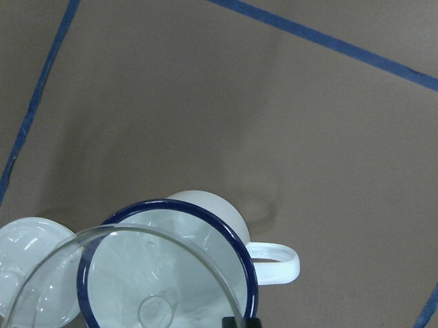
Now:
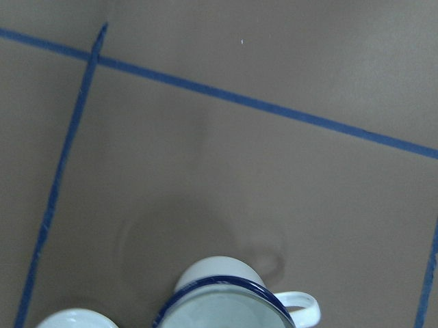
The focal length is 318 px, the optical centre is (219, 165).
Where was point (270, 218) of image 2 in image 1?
[269, 159]
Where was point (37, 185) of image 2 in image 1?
[20, 84]
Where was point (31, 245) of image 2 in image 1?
[8, 148]
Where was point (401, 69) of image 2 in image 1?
out of view
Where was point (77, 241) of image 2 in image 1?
[54, 151]
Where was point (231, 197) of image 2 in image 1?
[227, 128]
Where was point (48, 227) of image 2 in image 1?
[27, 132]
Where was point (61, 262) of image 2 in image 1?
[37, 171]
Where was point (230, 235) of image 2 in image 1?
[219, 171]
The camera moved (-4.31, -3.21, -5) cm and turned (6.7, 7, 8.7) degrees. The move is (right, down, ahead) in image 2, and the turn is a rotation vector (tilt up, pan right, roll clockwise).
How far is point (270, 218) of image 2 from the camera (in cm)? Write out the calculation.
Same point in image 1: (269, 159)
Lens distortion: small
With the camera's turn undone = (269, 159) rotated by (-6.7, -7, -8.7) degrees = (231, 192)
Disparity in x = 231 - 270 = -39 px
Pixels from centre = 231 - 219 = 12 px
Depth = (focal length * move right - pixels from centre * move ahead) / disparity = (318 * (-4.31) - 12 * (-5)) / (-39) = (-1370.58 - (-60)) / (-39) = -1310.58 / (-39) = 33.6 cm
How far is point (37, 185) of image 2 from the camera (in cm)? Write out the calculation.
Same point in image 1: (20, 84)
Lens distortion: small
With the camera's turn undone = (20, 84) rotated by (-6.7, -7, -8.7) degrees = (-43, 153)
Disparity in x = -43 - 37 = -80 px
Pixels from centre = -43 - 219 = -262 px
Depth = (focal length * move right - pixels from centre * move ahead) / disparity = (318 * (-4.31) - (-262) * (-5)) / (-80) = (-1370.58 - 1310) / (-80) = -2680.58 / (-80) = 33.5 cm
